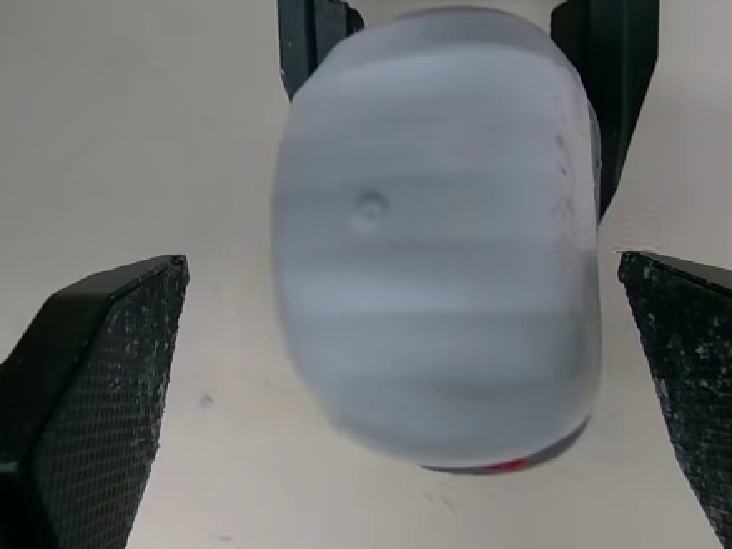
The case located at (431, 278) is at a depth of 4 in.
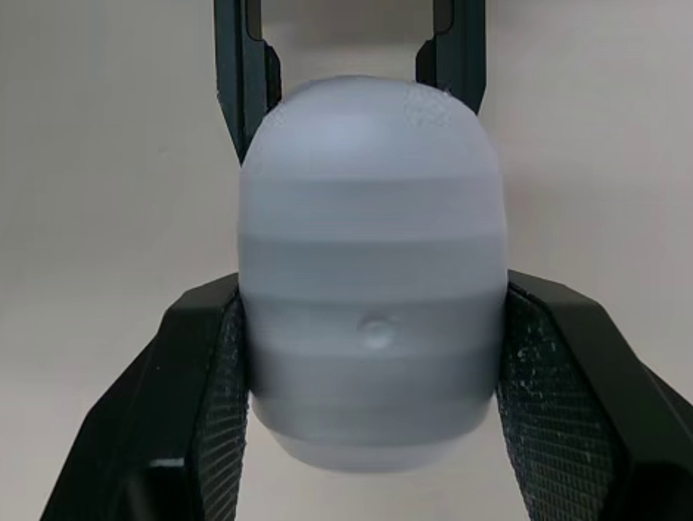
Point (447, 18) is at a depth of 6 in.
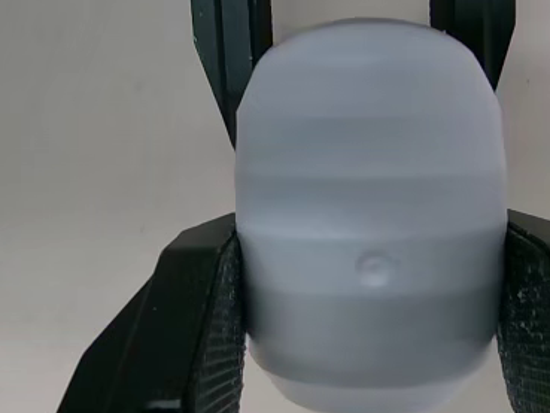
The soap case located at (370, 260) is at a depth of 3 in.
